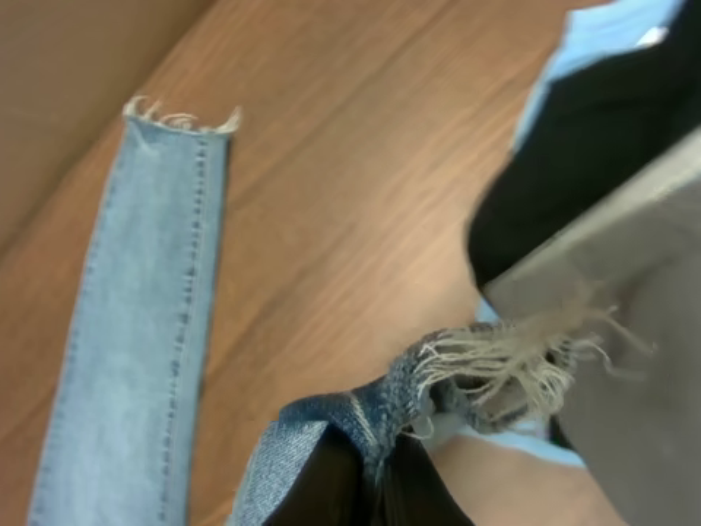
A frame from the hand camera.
Depth order question: does point [615, 101] come after point [29, 173] going away from the camera?
No.
Straight-line distance, point [175, 252] to point [8, 310]? I need it in centimeters.
24.0 cm.
Tell me the distance from the camera to point [8, 310]. I need it in centimeters.
54.9 cm.
State how much farther from the camera point [218, 122] is than point [700, 154]. I need it in centimeters.
14.6 cm.
If you stretched a string from point [218, 122] straight to point [700, 154], how long would it be? I need it in centimeters.
39.6 cm.
